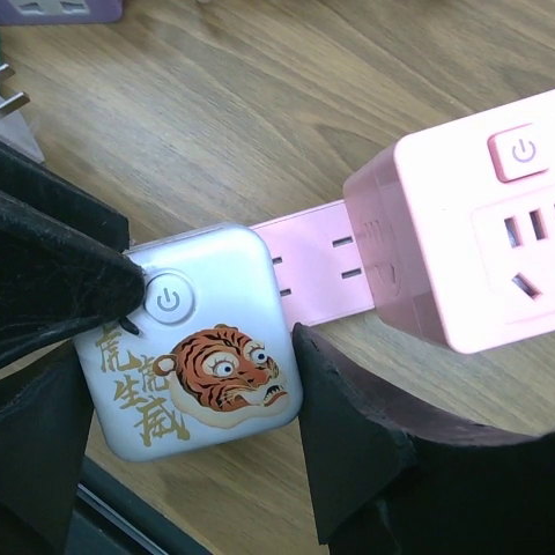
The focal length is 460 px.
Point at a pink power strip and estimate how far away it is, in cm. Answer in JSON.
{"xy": [451, 234], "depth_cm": 11.7}
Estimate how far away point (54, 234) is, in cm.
9.1
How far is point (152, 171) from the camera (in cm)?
21.1
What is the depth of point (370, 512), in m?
0.075
